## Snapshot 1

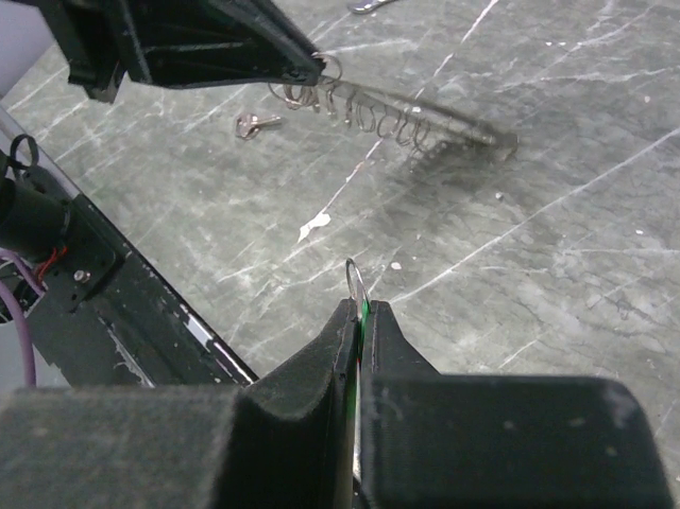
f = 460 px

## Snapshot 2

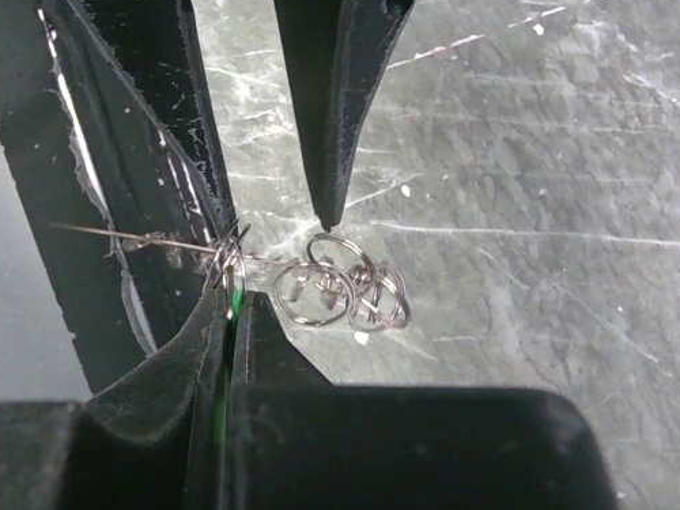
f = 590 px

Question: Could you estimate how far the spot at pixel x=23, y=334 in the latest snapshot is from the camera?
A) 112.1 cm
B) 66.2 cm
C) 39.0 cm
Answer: C

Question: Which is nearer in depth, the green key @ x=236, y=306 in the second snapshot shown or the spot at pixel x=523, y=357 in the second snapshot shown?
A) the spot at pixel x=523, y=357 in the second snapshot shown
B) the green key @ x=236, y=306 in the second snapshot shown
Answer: B

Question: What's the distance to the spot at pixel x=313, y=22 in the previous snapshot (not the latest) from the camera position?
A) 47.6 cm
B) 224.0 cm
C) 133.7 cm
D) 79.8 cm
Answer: A

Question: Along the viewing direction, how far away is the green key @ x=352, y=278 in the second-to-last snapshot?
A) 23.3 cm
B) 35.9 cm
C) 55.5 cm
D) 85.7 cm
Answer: B

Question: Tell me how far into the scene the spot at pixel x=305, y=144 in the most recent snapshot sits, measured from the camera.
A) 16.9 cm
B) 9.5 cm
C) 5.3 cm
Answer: A

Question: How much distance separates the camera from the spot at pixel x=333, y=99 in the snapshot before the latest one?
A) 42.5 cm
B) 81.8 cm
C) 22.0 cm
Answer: A

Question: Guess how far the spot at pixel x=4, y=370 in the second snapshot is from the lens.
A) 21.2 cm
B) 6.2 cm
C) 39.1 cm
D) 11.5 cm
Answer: C

